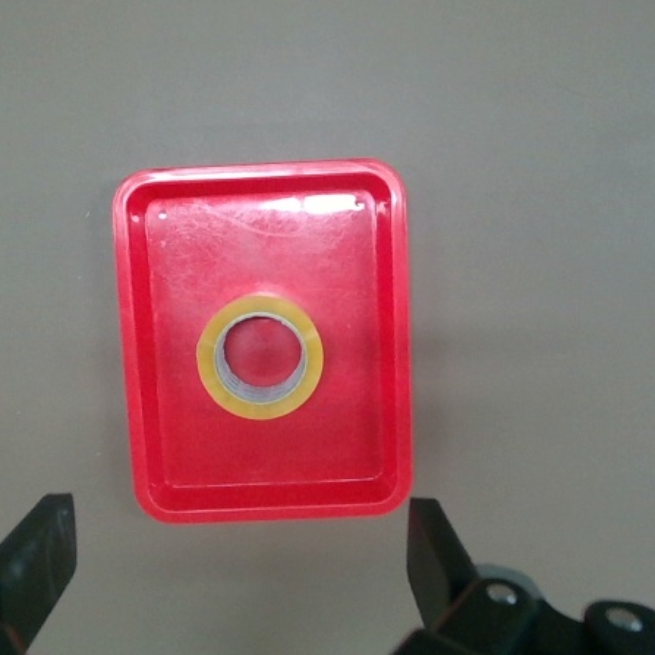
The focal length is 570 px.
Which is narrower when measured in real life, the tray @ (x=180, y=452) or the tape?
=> tape
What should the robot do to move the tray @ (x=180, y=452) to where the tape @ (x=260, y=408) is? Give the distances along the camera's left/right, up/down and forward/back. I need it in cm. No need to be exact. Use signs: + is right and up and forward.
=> (8, 5, -6)
